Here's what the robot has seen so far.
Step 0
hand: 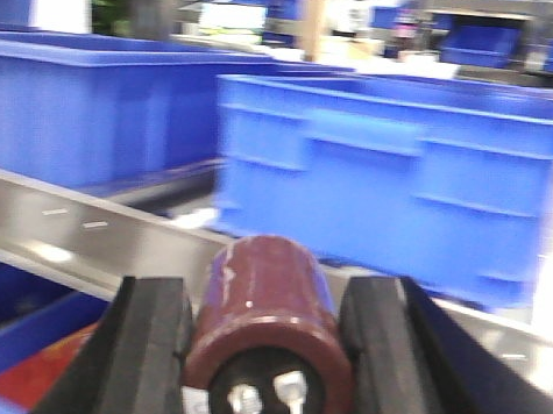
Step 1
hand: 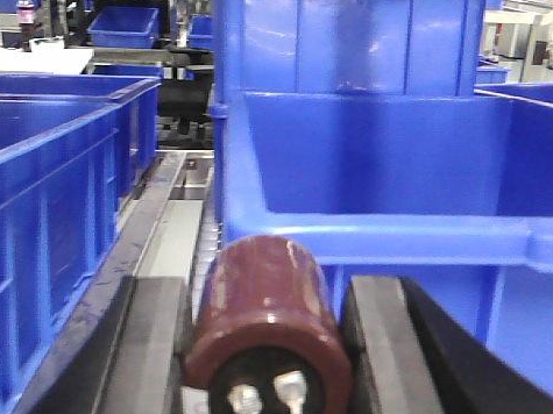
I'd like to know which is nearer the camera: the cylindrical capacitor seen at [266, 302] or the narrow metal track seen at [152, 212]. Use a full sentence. Of the cylindrical capacitor seen at [266, 302] and the narrow metal track seen at [152, 212], nearest the camera position is the cylindrical capacitor.
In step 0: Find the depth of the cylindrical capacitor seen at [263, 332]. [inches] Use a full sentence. The depth of the cylindrical capacitor seen at [263, 332] is 3.9 in.
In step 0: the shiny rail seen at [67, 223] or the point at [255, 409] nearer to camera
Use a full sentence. For the shiny rail seen at [67, 223] versus the point at [255, 409], closer to the camera is the point at [255, 409].
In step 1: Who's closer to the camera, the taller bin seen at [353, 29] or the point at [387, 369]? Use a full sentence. Comparing the taller bin seen at [353, 29] with the point at [387, 369], the nearer to the camera is the point at [387, 369].
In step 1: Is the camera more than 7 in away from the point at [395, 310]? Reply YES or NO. NO
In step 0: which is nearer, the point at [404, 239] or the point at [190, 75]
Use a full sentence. Comparing the point at [404, 239] with the point at [190, 75], the nearer to the camera is the point at [404, 239].
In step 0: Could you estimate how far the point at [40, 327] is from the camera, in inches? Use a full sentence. The point at [40, 327] lies at roughly 42.7 in from the camera.
